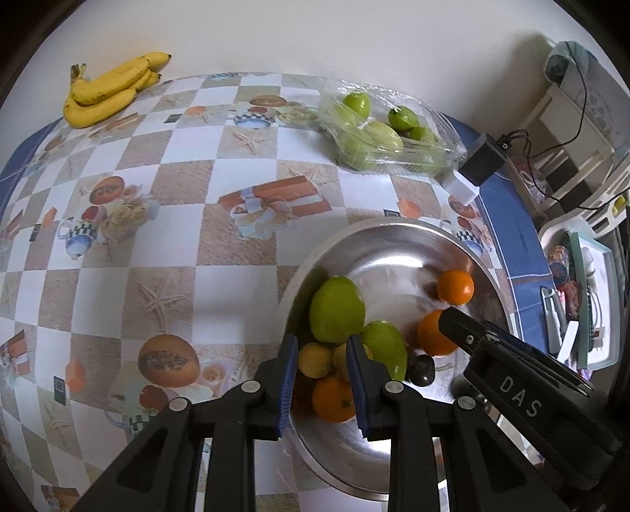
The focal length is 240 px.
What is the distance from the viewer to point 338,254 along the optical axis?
0.599 feet

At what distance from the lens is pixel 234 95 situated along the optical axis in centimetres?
26.6

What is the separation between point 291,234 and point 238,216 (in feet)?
0.17

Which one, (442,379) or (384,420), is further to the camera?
(442,379)

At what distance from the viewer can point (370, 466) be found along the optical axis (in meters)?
0.14

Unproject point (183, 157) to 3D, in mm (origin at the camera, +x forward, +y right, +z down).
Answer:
(210, -148, -131)

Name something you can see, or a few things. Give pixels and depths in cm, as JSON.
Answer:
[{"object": "steel bowl", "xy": [394, 225], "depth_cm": 19.6}, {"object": "orange", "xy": [333, 398], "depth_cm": 14.0}]

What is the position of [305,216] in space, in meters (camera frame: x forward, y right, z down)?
(0.215, -0.013, -0.055)

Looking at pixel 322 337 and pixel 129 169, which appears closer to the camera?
pixel 322 337

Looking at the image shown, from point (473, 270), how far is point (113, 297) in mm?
337

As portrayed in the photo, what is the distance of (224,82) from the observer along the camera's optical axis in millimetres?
277

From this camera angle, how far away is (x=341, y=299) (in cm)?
16.1

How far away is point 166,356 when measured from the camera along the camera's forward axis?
14.7 centimetres

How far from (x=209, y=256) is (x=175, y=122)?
0.21 metres

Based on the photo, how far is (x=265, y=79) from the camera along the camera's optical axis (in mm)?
295

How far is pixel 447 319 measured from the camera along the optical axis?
0.14m

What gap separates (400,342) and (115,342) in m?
0.22

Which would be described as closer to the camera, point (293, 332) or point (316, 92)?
point (293, 332)
